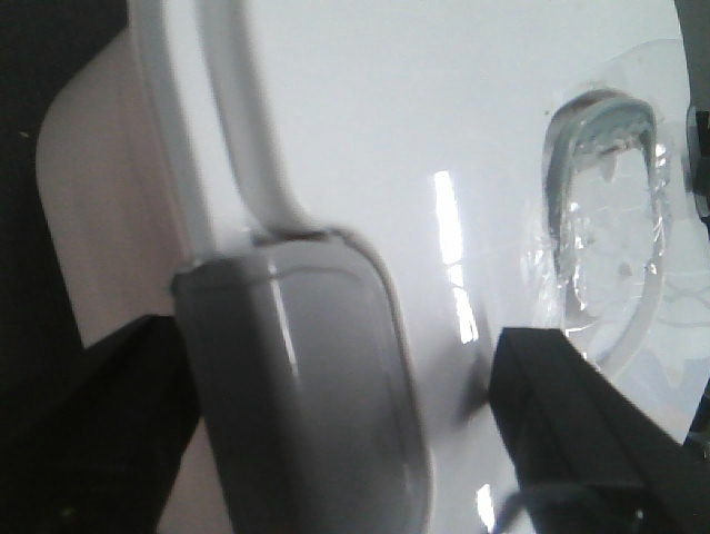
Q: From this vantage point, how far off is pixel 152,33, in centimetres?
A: Pixel 152,33 sits about 8.3 centimetres away.
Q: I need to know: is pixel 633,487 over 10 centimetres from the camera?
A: no
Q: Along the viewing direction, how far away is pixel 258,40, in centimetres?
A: The depth is 8.5 centimetres.
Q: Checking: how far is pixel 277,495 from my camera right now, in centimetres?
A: 8.9 centimetres, roughly.
